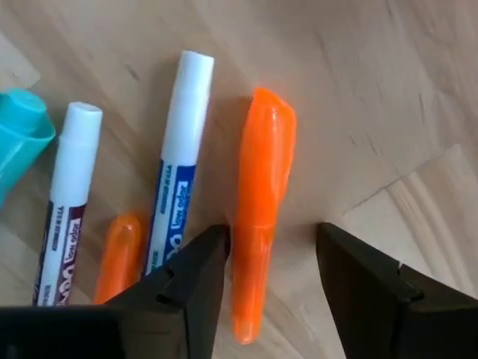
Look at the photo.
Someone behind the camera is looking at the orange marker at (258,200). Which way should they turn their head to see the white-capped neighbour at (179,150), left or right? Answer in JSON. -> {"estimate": "left"}
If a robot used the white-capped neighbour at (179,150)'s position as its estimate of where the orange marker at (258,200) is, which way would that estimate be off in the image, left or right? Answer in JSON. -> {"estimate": "left"}
